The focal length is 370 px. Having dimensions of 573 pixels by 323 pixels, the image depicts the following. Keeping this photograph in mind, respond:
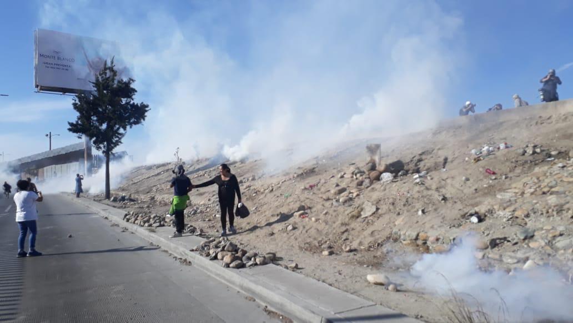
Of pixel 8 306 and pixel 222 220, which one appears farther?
pixel 222 220

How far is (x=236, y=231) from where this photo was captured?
846 cm

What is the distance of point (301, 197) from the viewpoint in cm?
924

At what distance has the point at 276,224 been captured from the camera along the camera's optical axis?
320 inches

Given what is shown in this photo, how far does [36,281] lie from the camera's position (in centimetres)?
552

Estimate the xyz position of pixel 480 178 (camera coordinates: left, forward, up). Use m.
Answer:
(-3.71, 7.15, -0.32)

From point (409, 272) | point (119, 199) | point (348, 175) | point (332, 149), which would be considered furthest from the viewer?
point (119, 199)

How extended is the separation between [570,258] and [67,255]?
26.8 ft

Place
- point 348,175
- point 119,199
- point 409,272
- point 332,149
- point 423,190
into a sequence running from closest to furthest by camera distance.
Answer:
1. point 409,272
2. point 423,190
3. point 348,175
4. point 332,149
5. point 119,199

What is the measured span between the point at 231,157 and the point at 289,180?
14.8m

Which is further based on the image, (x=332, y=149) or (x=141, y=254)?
(x=332, y=149)

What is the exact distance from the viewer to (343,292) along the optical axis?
432 cm

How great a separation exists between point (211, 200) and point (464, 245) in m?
9.28

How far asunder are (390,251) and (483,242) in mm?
1340

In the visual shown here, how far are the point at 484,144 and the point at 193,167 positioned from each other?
963 inches

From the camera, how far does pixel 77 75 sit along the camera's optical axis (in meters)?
29.4

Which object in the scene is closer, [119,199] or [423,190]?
[423,190]

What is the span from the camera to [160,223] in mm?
10070

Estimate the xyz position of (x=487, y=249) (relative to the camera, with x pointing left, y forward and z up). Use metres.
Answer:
(-2.64, 4.91, -1.16)

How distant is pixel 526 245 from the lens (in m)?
4.72

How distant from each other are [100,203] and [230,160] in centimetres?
880

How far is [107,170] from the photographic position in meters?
20.9

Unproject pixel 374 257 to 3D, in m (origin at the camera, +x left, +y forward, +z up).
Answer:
(-1.35, 5.73, -1.46)
